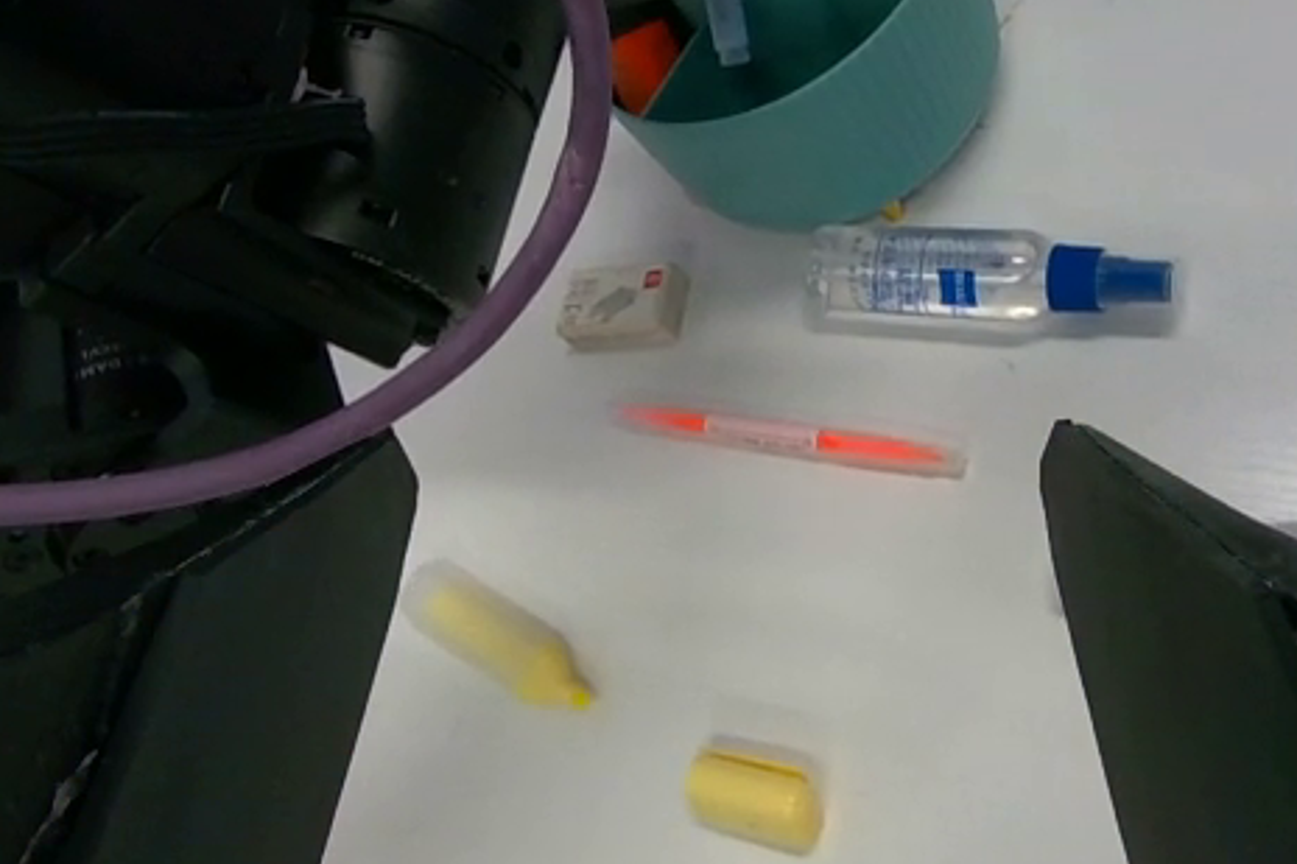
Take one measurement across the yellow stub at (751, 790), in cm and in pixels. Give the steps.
Actual size ≈ 4.4 cm
Opposite edges: (687, 772), (822, 811)
Apparent size = √((822 − 687)² + (811 − 772)²) = 141 px
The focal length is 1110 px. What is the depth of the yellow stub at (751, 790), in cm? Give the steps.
Distance = focal length × actual size / apparent size = 1110 × 4.4 / 141 = 34.6 cm
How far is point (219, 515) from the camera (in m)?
0.111
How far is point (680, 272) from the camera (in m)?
0.459
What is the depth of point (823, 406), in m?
0.407
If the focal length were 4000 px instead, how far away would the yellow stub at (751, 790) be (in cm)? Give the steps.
Distance = focal length × actual size / apparent size = 4000 × 4.4 / 141 = 124.8 cm
